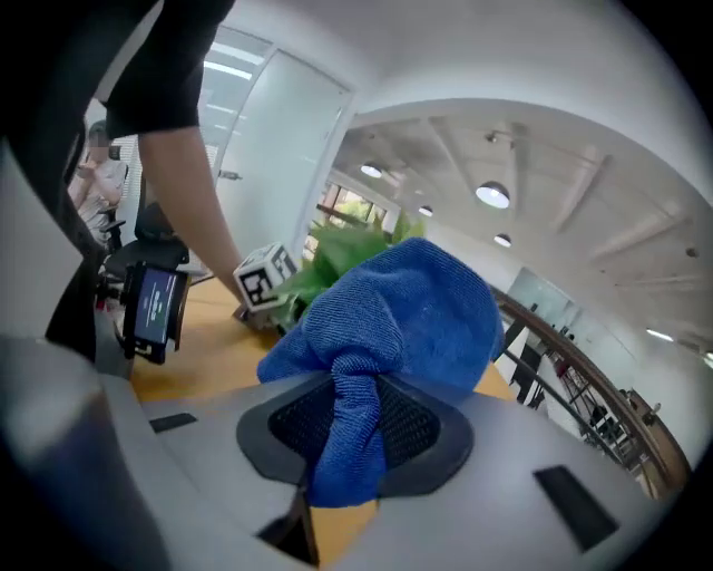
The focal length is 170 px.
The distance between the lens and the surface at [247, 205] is 1.45 m.
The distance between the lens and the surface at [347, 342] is 0.09 m.
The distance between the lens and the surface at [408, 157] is 4.00 m.
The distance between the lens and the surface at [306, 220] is 1.88 m.
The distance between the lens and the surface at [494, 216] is 4.40 m.
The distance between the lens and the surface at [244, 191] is 1.35 m.
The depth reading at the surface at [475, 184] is 3.88 m.
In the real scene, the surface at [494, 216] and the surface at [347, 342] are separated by 6.62 m, point to point.
